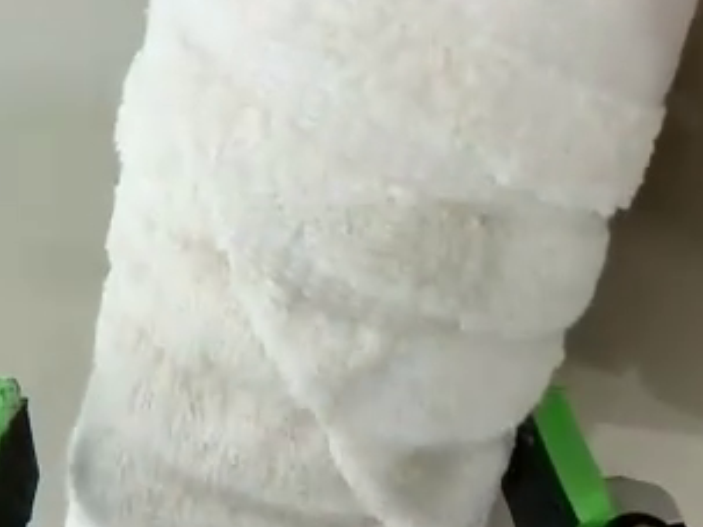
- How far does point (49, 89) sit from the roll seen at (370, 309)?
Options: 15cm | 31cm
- 15cm
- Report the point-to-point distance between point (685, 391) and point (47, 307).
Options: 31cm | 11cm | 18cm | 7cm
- 18cm
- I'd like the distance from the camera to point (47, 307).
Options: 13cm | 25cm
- 25cm
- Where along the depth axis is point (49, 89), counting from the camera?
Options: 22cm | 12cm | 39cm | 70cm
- 22cm
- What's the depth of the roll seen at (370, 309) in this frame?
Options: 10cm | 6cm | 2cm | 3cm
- 10cm
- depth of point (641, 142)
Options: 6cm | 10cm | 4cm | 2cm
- 10cm
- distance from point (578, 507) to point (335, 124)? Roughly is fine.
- 6cm
